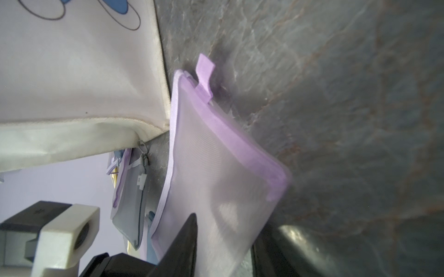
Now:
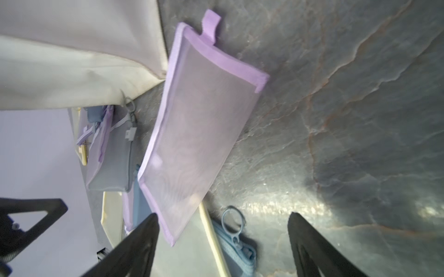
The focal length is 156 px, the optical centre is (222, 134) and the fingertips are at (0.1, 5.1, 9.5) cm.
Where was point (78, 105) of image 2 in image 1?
[91, 153]
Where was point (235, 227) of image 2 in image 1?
out of view
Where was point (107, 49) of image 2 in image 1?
[102, 111]
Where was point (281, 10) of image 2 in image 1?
[322, 54]
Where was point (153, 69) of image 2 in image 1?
[155, 122]
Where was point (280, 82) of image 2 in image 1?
[324, 175]
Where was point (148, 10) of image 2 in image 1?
[152, 52]
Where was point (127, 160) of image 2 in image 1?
[138, 211]
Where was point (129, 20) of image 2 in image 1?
[128, 69]
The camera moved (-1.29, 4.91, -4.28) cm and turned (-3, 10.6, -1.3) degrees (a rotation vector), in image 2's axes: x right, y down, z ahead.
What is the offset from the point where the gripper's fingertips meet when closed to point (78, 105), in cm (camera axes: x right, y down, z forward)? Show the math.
Match in image 1: (91, 153)
Lens distortion: small
With the camera's turn undone = (91, 153) rotated by (3, -10.6, 1.3) degrees = (32, 144)
Disparity in x = 32 - 78 = -46 px
Pixels from centre = 32 - 222 = -190 px
Depth = (focal length * move right - pixels from centre * move ahead) / disparity = (156 * (-1.29) - (-190) * (-4.28)) / (-46) = (-201.24 - 813.2) / (-46) = -1014.44 / (-46) = 22.1 cm
Right of the camera ~ -20.5 cm
Down from the camera ~ -3.9 cm
Offset = (right, down, depth) - fingertips = (-20.5, -3.9, 22.1) - (0.1, 5.1, 9.5) = (-20.6, -9.0, 12.6) cm
Between the fingers? no
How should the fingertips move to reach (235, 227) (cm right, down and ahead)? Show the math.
Match in image 1: out of view, so can't triangulate
Estimated depth ~ 16.1 cm
Right of the camera ~ 1.3 cm
Down from the camera ~ 9.0 cm
Offset = (right, down, depth) - fingertips = (1.3, 9.0, 16.1) - (0.1, 5.1, 9.5) = (1.2, 3.9, 6.6) cm
Between the fingers? no
